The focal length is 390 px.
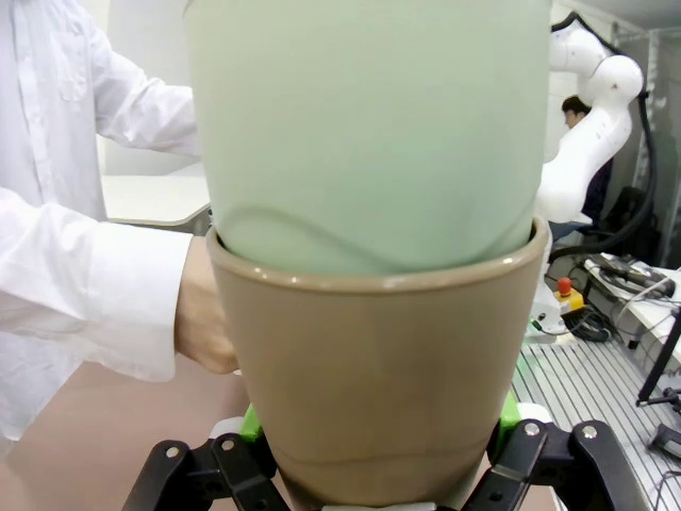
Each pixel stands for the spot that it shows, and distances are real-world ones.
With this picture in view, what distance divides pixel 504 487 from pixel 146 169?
232.3cm

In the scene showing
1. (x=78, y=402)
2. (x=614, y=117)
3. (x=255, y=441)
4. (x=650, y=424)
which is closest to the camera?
(x=255, y=441)

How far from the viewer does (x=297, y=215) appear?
2.58 inches

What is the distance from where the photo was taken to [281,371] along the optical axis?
0.076m

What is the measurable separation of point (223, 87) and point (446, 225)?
0.149 feet

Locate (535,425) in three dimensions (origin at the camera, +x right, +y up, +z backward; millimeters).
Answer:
(54, -45, -91)

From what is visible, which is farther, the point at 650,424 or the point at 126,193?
the point at 126,193

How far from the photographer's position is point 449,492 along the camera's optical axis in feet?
0.305

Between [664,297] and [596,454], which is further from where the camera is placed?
[664,297]

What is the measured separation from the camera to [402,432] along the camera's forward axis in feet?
0.253

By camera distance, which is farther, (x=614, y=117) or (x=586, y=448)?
(x=614, y=117)

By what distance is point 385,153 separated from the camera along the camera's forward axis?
59 millimetres

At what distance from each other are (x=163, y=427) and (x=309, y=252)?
0.413 metres

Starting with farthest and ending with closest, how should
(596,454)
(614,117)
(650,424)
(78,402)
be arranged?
(614,117) > (650,424) > (78,402) > (596,454)

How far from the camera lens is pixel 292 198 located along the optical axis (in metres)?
0.065

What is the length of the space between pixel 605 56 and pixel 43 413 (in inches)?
47.16

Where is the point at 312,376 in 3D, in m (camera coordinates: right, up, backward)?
(-0.006, -0.022, -0.073)

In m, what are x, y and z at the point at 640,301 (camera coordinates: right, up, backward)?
(0.822, -0.108, -0.833)

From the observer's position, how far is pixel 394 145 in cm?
5.8

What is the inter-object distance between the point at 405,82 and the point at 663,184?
3744 millimetres

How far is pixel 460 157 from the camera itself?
60 mm

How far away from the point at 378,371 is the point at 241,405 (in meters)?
0.412

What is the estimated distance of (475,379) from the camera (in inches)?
2.95
